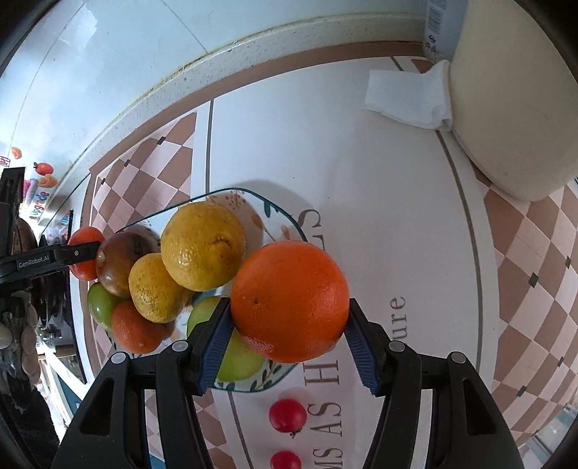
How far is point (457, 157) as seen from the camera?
0.142m

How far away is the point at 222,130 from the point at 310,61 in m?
0.135

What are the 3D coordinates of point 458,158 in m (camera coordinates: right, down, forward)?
(0.149, -0.076, 0.141)

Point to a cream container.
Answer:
(517, 108)

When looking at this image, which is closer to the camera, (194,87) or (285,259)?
(285,259)

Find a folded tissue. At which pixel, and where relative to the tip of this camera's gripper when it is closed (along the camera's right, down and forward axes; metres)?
(405, 97), offset (0.107, -0.171, 0.021)

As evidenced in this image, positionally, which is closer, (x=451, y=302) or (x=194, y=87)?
(x=451, y=302)

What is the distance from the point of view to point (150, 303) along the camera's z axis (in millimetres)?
140

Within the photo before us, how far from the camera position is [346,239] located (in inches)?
6.43

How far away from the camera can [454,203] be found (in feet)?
0.461

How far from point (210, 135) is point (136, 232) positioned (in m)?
0.134

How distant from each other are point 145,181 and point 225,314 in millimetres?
244

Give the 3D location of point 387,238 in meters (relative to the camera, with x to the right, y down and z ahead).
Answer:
(0.074, -0.005, 0.155)

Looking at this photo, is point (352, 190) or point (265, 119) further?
point (265, 119)

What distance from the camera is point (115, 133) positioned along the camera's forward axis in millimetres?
257

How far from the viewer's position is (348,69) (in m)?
0.180

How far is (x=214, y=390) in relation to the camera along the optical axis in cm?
17.8

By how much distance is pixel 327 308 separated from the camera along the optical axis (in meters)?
0.090

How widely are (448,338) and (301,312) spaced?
0.135m
